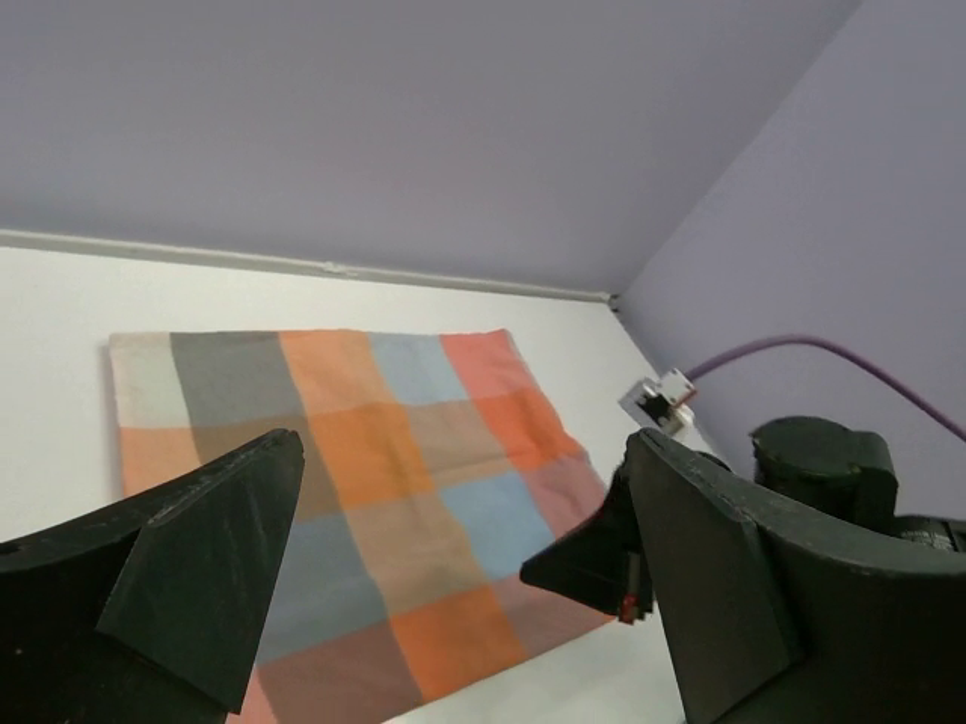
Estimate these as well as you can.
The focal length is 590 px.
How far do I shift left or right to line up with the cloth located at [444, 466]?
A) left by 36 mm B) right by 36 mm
A
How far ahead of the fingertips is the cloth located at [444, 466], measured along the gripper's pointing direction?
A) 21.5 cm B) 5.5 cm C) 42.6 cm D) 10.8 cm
A
